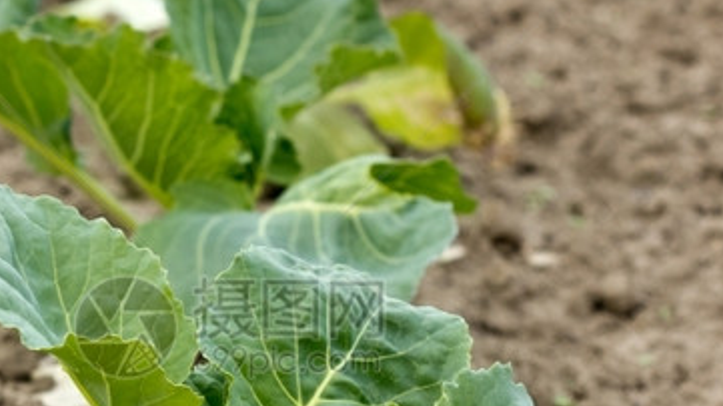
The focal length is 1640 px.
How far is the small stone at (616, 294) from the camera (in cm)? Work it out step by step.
Edges: (587, 299), (644, 299)
True size ~ 10.6 cm
Size in the image = 644 - 587 = 57 px
Distance = focal length * true size / size in the image = 1640 * 10.6 / 57 = 305.0 cm
